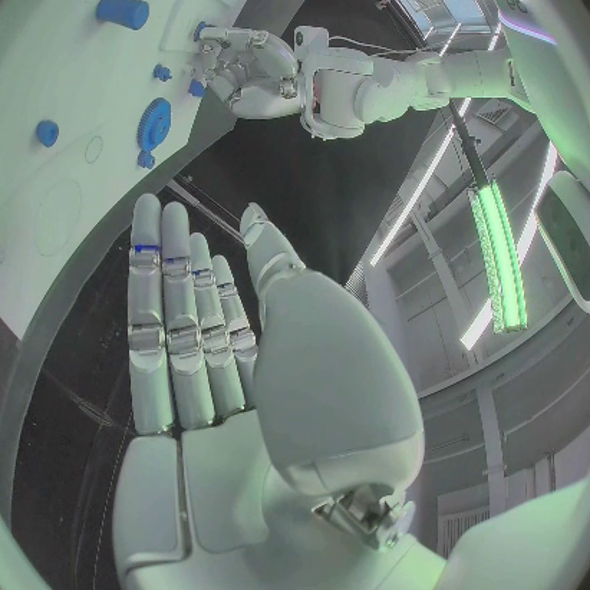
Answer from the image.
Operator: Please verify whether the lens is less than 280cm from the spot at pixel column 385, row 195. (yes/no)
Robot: yes
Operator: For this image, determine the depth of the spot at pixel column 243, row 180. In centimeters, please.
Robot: Estimated at 89.9cm.
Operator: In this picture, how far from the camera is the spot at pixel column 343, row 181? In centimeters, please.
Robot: The spot at pixel column 343, row 181 sits about 109.6cm away.
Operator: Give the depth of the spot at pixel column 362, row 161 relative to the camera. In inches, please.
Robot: 42.1in from the camera.
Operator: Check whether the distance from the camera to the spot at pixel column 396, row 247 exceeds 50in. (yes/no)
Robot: yes
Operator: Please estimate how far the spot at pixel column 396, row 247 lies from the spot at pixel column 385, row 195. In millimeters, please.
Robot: Roughly 1886mm.
